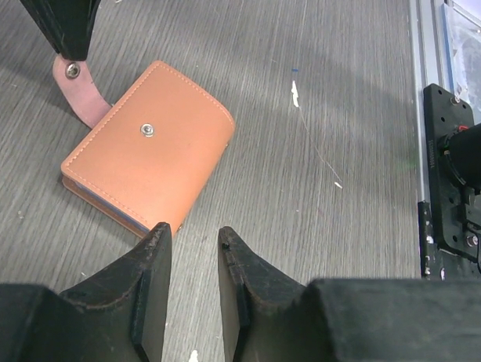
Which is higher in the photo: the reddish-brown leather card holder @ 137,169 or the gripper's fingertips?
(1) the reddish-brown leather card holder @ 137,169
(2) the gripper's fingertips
(1)
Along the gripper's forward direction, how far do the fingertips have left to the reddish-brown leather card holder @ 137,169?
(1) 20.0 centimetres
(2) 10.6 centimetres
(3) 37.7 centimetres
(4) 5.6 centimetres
(4)
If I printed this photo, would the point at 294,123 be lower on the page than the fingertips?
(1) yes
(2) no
(2)
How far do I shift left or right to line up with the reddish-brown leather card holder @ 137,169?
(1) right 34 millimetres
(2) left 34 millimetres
(2)
